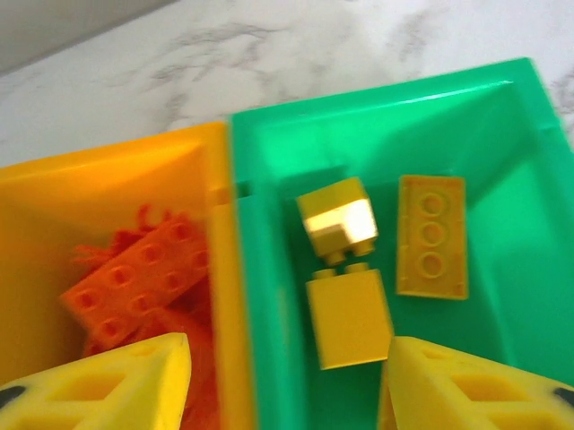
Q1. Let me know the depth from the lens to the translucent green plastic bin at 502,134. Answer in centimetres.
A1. 14.4

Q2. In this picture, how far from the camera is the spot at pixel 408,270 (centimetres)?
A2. 17.8

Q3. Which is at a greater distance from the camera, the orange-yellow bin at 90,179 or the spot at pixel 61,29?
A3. spot at pixel 61,29

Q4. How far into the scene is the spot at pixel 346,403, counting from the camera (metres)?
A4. 0.174

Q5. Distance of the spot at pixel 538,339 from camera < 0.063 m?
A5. No.

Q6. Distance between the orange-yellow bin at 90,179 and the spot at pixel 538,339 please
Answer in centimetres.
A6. 20.4

